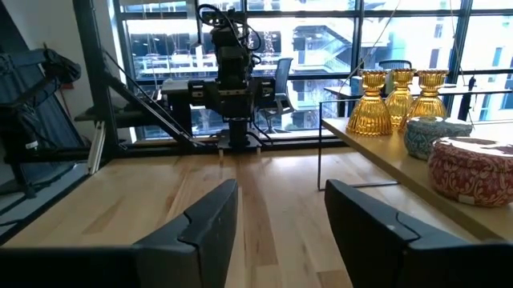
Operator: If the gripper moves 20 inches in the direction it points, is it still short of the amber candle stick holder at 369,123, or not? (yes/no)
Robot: no
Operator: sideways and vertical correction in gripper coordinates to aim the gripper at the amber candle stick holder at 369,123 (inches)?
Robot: To center the amber candle stick holder at 369,123 on the tool axis, the gripper moves 6.1 inches to the right and 2.0 inches down.
